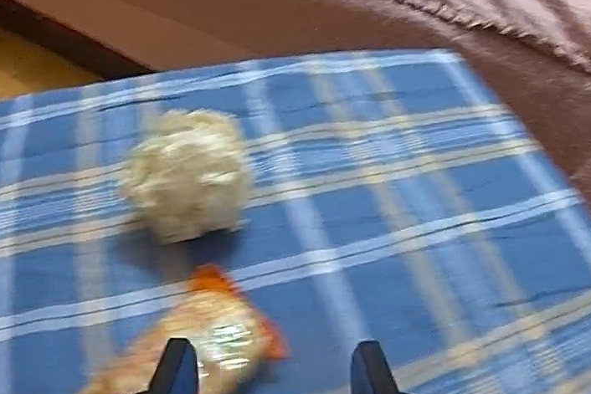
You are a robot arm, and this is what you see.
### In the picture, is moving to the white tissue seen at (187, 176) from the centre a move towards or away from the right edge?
away from

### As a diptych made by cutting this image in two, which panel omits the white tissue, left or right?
right

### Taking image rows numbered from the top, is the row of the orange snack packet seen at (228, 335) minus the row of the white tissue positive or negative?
positive

